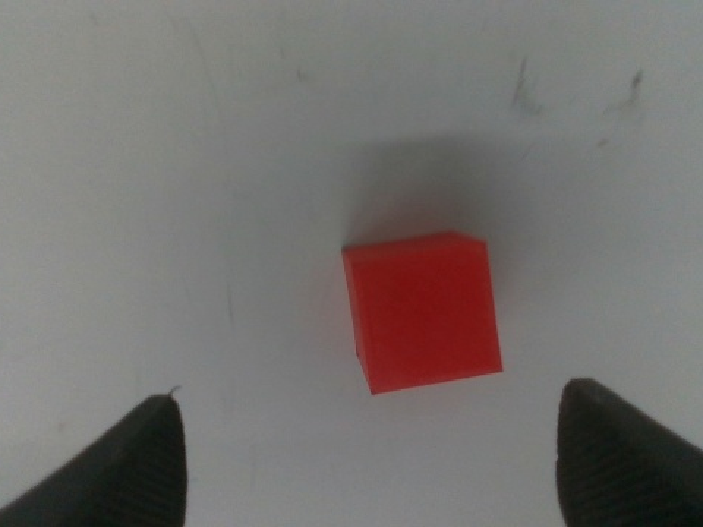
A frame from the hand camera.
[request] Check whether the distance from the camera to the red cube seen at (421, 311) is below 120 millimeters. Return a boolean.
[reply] false
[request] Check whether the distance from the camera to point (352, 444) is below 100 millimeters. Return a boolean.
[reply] false
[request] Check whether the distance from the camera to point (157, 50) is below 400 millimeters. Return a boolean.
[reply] true
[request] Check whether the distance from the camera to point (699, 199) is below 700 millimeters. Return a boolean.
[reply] true
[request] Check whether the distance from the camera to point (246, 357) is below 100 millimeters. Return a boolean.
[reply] false
